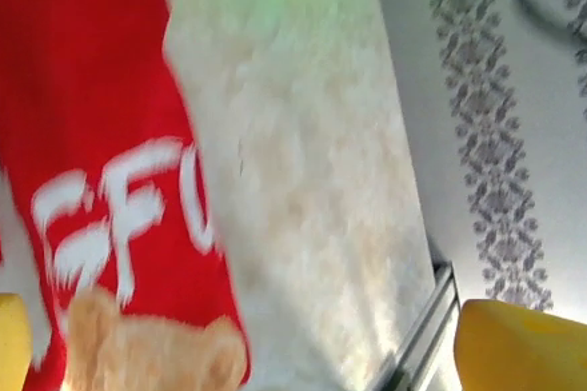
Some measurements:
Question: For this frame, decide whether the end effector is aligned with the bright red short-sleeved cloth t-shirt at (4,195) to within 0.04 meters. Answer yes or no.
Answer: No.

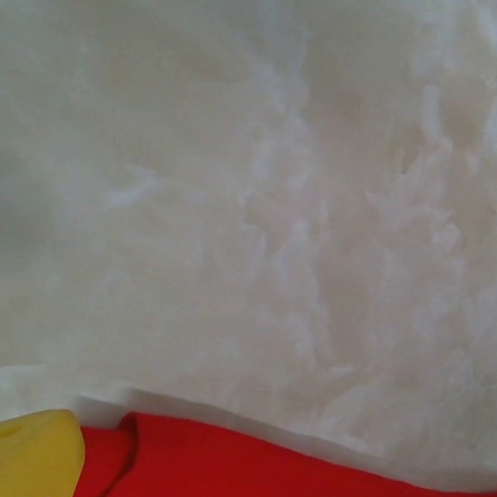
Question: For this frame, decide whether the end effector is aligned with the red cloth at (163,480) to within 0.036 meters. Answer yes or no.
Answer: No.

